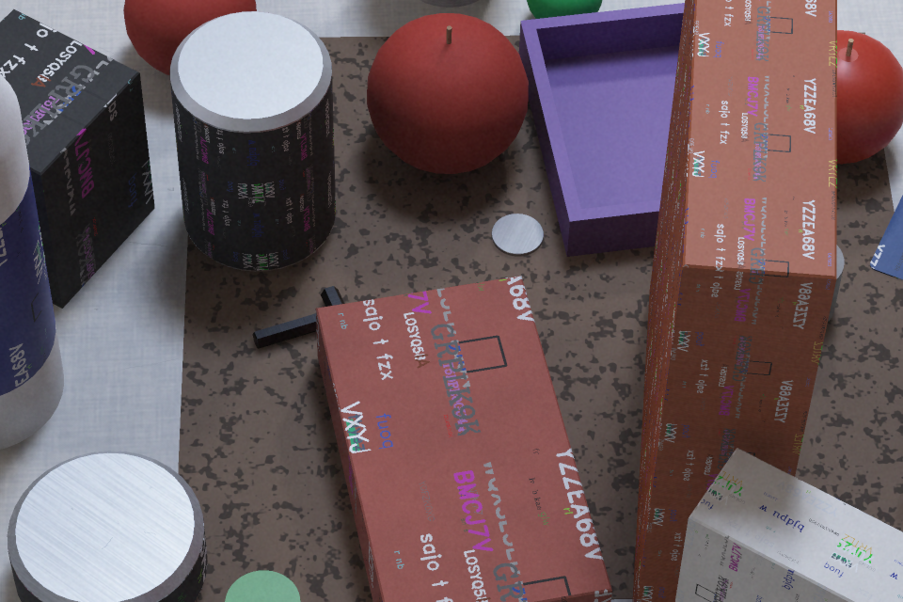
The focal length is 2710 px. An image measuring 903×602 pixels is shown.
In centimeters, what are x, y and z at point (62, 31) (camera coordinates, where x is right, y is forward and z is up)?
(-20.0, 139.5, 13.9)

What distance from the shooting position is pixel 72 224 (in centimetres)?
125.5

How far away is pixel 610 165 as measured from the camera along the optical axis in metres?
1.341

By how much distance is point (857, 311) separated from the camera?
129.2 centimetres

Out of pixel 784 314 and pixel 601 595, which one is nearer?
pixel 784 314

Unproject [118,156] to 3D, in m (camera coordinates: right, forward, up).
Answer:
(-0.156, 1.264, 0.067)

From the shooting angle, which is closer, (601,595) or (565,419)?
(601,595)

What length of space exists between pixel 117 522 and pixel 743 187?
34.4 centimetres

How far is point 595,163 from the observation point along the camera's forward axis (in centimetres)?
134.2

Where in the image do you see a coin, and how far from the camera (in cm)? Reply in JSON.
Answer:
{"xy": [517, 234], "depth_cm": 131.5}

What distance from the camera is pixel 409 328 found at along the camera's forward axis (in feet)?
4.046

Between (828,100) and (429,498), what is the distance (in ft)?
0.913

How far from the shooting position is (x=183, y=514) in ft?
3.853

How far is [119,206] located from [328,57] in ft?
0.428

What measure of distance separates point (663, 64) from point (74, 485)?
0.394 m

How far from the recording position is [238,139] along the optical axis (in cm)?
121.9

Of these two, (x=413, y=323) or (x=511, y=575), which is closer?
(x=511, y=575)

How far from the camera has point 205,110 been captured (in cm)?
121.7

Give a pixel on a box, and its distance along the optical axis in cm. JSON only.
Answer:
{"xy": [78, 148], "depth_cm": 122.6}
